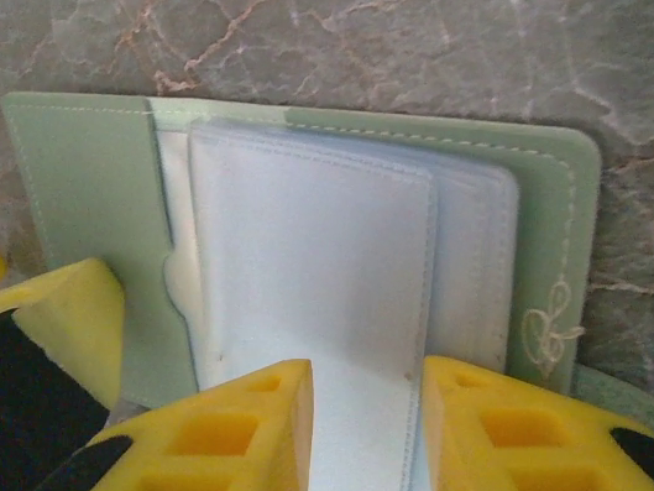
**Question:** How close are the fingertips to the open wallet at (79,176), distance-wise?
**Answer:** 11 cm.

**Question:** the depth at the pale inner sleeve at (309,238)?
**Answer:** 10 cm.

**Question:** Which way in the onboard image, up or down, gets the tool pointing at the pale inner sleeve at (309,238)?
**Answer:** Up.

